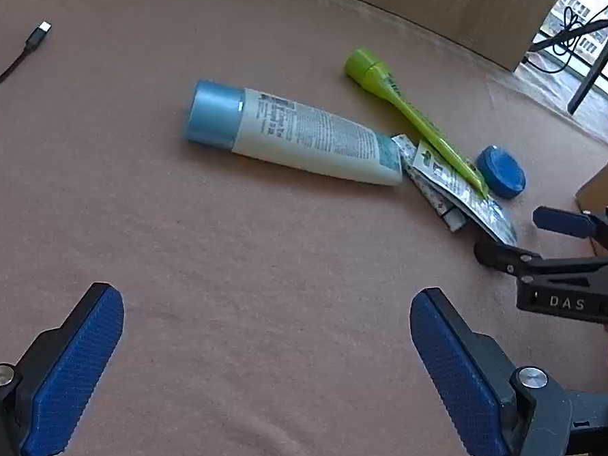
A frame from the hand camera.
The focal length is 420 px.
open gripper how much for the blue cap seen at x=213, y=121? Reply in plain English.
Somewhere near 1.2 inches.
Guess how far the green tube is from the lens. Reply in plain English.
12.5 inches.
Compute the norm of the vector from the blue lid seen at x=505, y=176 to the blue cap seen at x=213, y=121. Reply in plain English.
I'd say 9.5 inches.
Depth check: which is nearer the camera, the blue cap seen at x=213, y=121 or the blue lid seen at x=505, y=176? Reply in plain English.
The nearer one is the blue cap.
